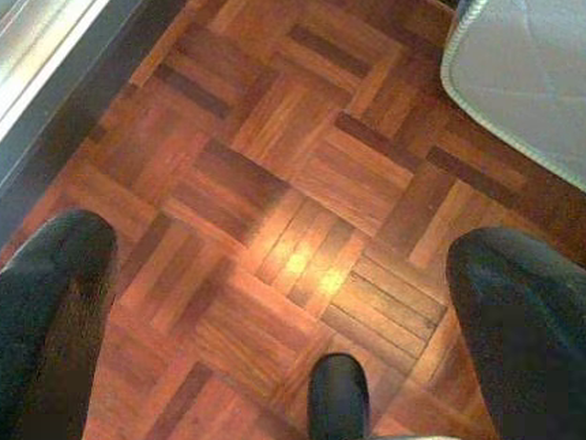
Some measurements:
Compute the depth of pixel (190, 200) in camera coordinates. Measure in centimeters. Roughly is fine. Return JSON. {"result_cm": 69}
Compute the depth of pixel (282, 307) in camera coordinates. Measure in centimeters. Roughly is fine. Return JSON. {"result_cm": 67}
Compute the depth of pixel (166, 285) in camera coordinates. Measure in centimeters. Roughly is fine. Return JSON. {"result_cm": 67}
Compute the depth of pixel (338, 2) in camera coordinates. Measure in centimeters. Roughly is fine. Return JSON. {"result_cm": 75}
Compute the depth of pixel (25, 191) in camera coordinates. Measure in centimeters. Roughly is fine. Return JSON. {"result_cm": 64}
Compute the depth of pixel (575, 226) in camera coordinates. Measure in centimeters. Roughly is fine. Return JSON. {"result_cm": 70}
